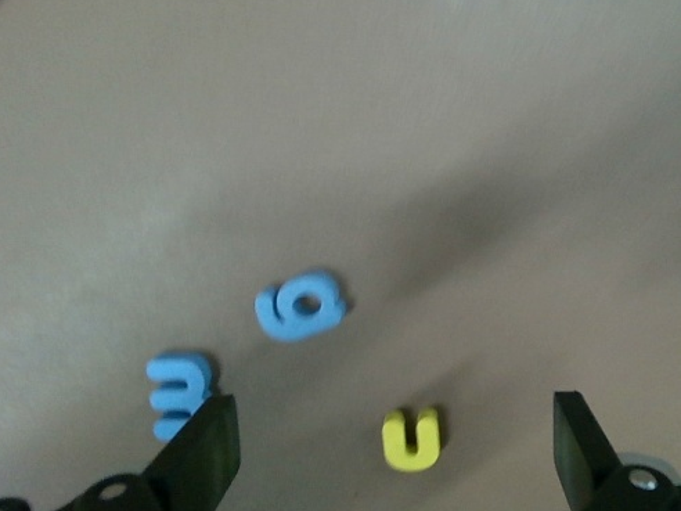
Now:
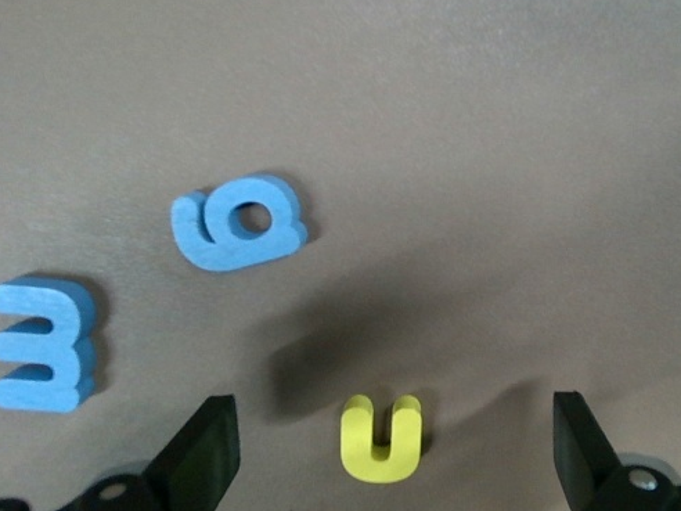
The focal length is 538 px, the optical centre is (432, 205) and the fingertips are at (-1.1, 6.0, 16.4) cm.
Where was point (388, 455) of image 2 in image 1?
[417, 451]
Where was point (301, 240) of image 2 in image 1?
[342, 312]
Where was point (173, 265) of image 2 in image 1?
[258, 339]
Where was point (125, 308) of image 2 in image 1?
[229, 369]
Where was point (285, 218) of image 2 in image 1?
[330, 299]
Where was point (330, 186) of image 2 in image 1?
[358, 272]
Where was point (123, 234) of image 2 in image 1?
[224, 321]
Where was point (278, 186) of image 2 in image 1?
[324, 278]
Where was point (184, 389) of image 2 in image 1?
[274, 419]
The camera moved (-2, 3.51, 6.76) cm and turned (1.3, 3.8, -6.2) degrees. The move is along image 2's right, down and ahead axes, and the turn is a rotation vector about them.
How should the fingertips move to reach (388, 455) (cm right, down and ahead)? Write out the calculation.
Match in image 1: (417, 451)
Lens distortion: small
Without the rotation = (417, 451) rotated by (-1.3, -3.8, 6.2) degrees = (353, 462)
Disparity in x = 353 - 388 = -35 px
Pixels from centre = 353 - 432 = -79 px
Depth = (focal length * move right - pixels from centre * move ahead) / disparity = (538 * (-2) - (-79) * 6.76) / (-35) = (-1076 - (-534.04)) / (-35) = -541.96 / (-35) = 15.5 cm
Right of the camera = (x - centre x) * depth / focal length = (388 - 432) * 15.5 / 538 = -1.3 cm
Down from the camera = (y - centre y) * depth / focal length = (455 - 205) * 15.5 / 538 = 7.2 cm
Offset = (right, down, depth) - fingertips = (-1.3, 7.2, 15.5) - (-1.1, 6.0, 16.4) = (-0.2, 1.2, -0.9) cm
Between the fingers? maybe
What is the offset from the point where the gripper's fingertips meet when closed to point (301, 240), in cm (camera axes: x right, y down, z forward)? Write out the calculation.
Match in image 1: (342, 312)
Lens distortion: small
Without the rotation = (342, 312) rotated by (-1.3, -3.8, 6.2) degrees = (292, 314)
Disparity in y = 314 - 240 = 74 px
Pixels from centre = 314 - 205 = 109 px
Depth = (focal length * move down - pixels from centre * move ahead) / disparity = (538 * 3.51 - 109 * 6.76) / 74 = (1888.38 - 736.84) / 74 = 1151.54 / 74 = 15.6 cm
Right of the camera = (x - centre x) * depth / focal length = (301 - 432) * 15.6 / 538 = -3.8 cm
Down from the camera = (y - centre y) * depth / focal length = (240 - 205) * 15.6 / 538 = 1.0 cm
Offset = (right, down, depth) - fingertips = (-3.8, 1.0, 15.6) - (-1.1, 6.0, 16.4) = (-2.7, -5.0, -0.8) cm
Between the fingers? no
